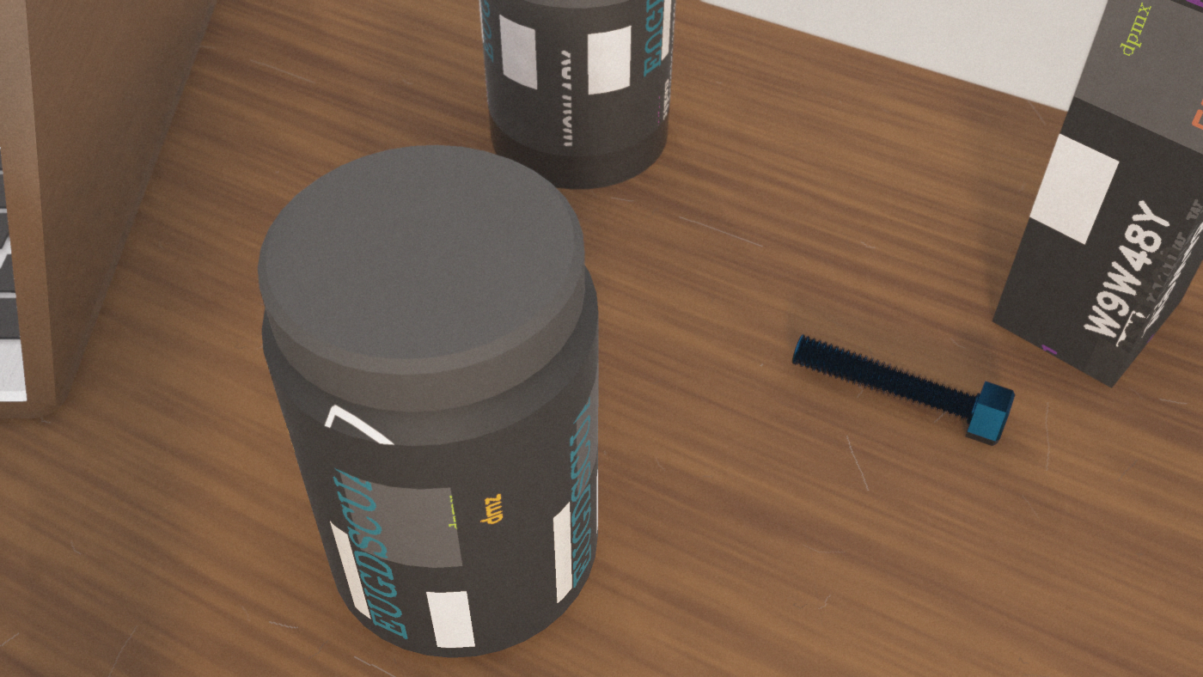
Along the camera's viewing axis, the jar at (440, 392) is two hundred twenty-eight millimetres out.
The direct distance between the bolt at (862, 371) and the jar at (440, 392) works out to one hundred sixty-six millimetres.
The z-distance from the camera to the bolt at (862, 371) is three hundred fifty-six millimetres.
